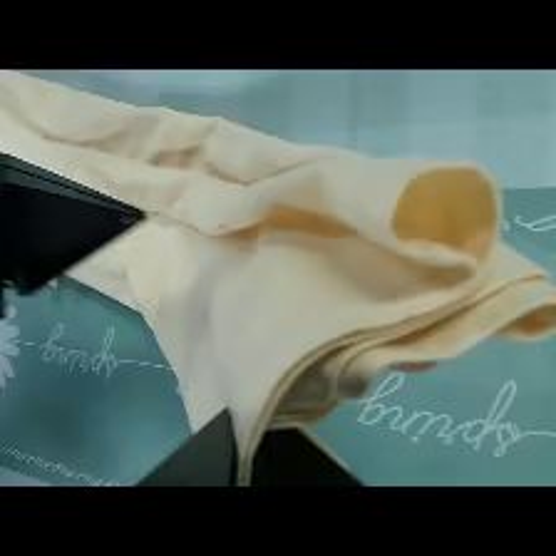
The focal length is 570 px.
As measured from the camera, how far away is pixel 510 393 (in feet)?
1.058

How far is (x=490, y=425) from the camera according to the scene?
1.078 ft

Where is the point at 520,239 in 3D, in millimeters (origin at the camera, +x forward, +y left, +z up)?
(312, -152, 38)

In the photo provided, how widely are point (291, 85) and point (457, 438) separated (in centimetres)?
24.9

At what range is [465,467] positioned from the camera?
336mm

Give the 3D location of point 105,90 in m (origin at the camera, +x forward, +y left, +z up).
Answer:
(0.472, 0.113, 0.181)

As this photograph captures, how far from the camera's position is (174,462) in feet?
0.473

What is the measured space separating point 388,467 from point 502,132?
0.686 ft

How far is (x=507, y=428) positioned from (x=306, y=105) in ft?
0.772

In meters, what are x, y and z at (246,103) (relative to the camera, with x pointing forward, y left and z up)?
(0.401, -0.004, 0.145)

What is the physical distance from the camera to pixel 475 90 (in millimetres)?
320

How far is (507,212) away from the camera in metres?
0.315

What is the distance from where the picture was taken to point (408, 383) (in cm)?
35.3

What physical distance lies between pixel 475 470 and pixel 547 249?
0.132 meters

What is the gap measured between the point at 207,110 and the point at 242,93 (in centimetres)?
3.1

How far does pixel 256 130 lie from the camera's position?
398 millimetres

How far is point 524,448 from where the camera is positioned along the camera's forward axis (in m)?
0.319

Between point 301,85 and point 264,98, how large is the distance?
2.9cm
